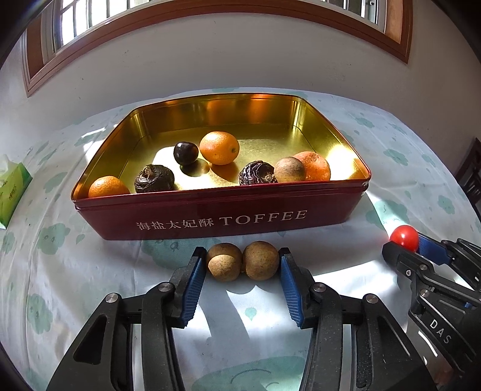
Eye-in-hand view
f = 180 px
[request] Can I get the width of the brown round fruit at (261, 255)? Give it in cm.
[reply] roughly 2.2cm
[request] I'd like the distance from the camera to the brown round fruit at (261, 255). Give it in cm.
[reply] Depth: 10.4cm.
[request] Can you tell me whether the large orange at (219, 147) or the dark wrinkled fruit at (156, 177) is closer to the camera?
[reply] The closer one is the dark wrinkled fruit.
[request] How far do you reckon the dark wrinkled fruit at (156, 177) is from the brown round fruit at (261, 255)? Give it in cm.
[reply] My estimate is 10.8cm.
